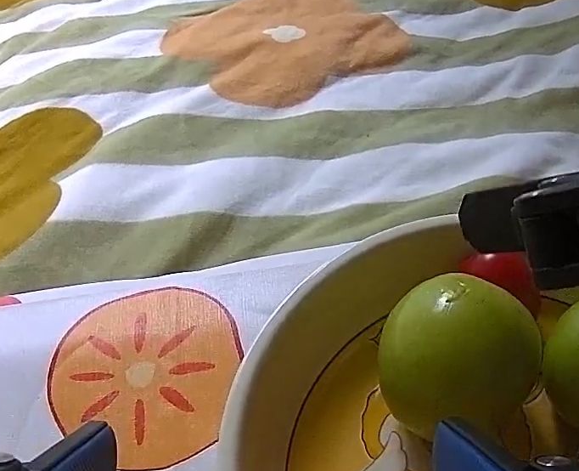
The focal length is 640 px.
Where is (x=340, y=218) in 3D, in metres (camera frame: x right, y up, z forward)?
(0.044, 0.015, 0.545)

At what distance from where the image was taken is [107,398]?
0.235m

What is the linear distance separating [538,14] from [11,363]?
0.744m

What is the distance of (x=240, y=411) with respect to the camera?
19.3 centimetres

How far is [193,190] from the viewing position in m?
0.561

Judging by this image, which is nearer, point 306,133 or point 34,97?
point 306,133

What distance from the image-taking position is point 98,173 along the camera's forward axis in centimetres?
56.8

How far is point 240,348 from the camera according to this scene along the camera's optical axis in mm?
249

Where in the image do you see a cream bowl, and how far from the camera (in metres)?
(250, 377), 0.201 metres

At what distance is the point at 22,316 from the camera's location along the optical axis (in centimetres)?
26.6

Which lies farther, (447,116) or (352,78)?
(352,78)

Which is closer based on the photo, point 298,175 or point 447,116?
point 298,175

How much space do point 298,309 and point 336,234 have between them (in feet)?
1.034

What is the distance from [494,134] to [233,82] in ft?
0.919

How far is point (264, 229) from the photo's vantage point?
540 millimetres

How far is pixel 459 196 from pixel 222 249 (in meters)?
0.208

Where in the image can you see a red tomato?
(498,271)

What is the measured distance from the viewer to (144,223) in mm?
535

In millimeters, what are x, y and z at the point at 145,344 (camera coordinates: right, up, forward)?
(-59, -44, 252)
